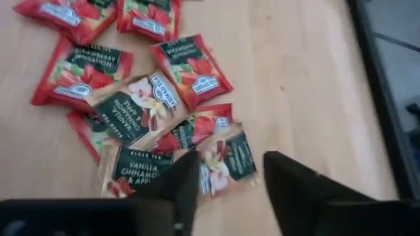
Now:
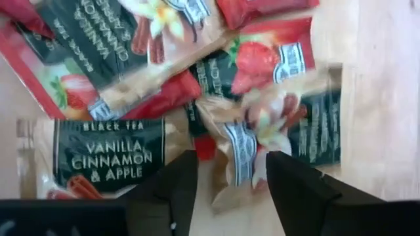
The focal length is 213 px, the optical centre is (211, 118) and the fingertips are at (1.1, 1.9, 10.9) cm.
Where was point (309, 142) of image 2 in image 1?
[236, 164]
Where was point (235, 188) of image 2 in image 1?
[203, 196]
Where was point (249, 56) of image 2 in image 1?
[200, 123]
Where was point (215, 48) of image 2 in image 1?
[182, 120]
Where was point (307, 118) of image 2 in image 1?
[231, 151]
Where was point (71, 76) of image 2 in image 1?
[108, 138]
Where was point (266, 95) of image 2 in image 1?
[208, 143]
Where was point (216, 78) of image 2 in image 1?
[183, 135]
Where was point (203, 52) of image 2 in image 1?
[176, 123]
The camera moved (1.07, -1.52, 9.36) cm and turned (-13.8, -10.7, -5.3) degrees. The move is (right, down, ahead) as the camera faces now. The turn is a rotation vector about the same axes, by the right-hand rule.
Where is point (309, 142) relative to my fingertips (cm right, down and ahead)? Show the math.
In image 1: (236, 164)
Lens distortion: small
With the camera's turn undone = (236, 164) rotated by (13.8, 10.7, 5.3) degrees = (275, 117)
Parallax in x = 275 − 309 = -34 px
Pixels from centre = 275 − 211 = 64 px
Depth = (focal length × move right − pixels from centre × move ahead) ÷ parallax = (213 × 1.07 − 64 × 9.36) ÷ (-34) = (227.91 − 599.04) ÷ (-34) = -371.13 ÷ (-34) = 10.9 cm
Right of the camera = (x − centre x) × depth ÷ focal length = (309 − 211) × 10.9 ÷ 213 = 5.0 cm
Down from the camera = (y − centre y) × depth ÷ focal length = (142 − 118) × 10.9 ÷ 213 = 1.2 cm
Offset = (right, down, depth) − fingertips = (5.0, 1.2, 10.9) − (1.1, 1.9, 10.9) = (3.9, -0.7, 0.0) cm
Between the fingers? maybe
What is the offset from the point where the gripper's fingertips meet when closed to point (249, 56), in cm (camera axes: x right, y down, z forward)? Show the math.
In image 1: (200, 123)
Lens distortion: small, but the shift is too small to rely on once the turn is undone
Depth by eye ≈ 10.0 cm
Right of the camera = (x − centre x) × depth ÷ focal length = (249 − 211) × 10.0 ÷ 213 = 1.8 cm
Down from the camera = (y − centre y) × depth ÷ focal length = (56 − 118) × 10.0 ÷ 213 = -2.9 cm
Offset = (right, down, depth) − fingertips = (1.8, -2.9, 10.0) − (1.1, 1.9, 10.9) = (0.7, -4.8, -0.9) cm
Between the fingers? no
